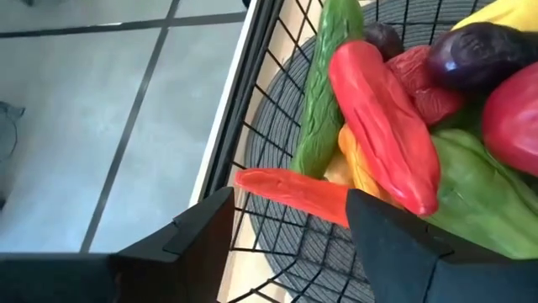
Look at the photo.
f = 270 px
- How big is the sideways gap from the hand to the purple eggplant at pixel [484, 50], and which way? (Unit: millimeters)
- 112 mm right.
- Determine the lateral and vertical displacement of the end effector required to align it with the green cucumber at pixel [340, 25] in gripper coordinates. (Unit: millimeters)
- 45 mm right; 78 mm up.
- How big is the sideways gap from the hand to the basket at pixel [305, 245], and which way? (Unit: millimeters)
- 24 mm right.
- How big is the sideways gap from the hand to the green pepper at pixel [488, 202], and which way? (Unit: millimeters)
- 114 mm right.
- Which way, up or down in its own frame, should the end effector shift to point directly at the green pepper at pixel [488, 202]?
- Down.
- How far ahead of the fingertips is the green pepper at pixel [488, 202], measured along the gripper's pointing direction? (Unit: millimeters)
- Approximately 39 mm.
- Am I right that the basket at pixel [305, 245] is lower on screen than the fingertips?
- Yes.
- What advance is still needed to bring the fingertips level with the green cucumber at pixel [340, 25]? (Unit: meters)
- Approximately 0.139 m.
